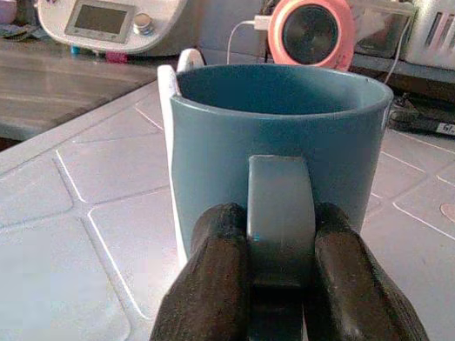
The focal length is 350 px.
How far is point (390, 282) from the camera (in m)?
0.065
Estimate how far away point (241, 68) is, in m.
0.160
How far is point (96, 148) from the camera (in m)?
0.286
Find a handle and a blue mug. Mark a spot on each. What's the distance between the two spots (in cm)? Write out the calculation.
Handle: at (191, 338), depth ≈ 5.6 cm
Blue mug: at (275, 140), depth ≈ 9.0 cm
Gap across the image ≈ 4.0 cm
Depth gap = 9.0 − 5.6 = 3.4 cm
Total distance = √(gap across the image² + depth gap²) = √(4.0² + 3.4²) = 5.2 cm
